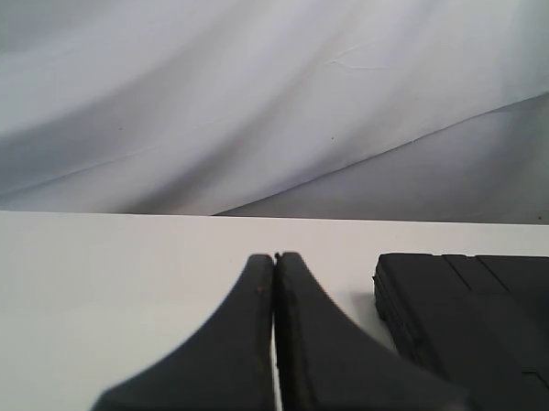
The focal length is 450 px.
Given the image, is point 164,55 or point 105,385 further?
point 164,55

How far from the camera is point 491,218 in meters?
1.056

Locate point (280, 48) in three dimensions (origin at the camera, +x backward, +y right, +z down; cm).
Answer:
(-87.3, 1.3, -30.7)

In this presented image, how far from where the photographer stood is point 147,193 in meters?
0.963

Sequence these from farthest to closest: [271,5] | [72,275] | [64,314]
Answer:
1. [271,5]
2. [72,275]
3. [64,314]

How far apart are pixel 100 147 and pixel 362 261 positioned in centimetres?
59.6

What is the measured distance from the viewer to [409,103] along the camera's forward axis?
36.87 inches

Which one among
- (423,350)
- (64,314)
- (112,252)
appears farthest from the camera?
(112,252)

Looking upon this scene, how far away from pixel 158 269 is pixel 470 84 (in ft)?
2.411

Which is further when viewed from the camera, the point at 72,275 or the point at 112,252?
the point at 112,252

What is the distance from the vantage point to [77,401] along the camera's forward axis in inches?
14.88

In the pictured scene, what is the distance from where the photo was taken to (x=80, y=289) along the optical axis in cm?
52.4

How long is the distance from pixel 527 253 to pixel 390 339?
12.21 inches

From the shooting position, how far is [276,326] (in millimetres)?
106

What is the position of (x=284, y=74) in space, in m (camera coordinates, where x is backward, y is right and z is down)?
(-0.891, 0.020, -0.262)

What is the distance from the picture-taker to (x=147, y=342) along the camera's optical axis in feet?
1.463

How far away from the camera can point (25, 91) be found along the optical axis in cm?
86.6

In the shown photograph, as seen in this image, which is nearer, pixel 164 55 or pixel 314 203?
pixel 164 55

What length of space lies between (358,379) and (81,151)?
0.954 metres

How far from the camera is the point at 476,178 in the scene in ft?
3.321

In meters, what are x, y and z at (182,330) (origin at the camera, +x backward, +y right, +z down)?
(-0.463, -0.093, 0.126)

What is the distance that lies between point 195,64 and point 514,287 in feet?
2.201

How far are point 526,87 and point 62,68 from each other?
36.53 inches
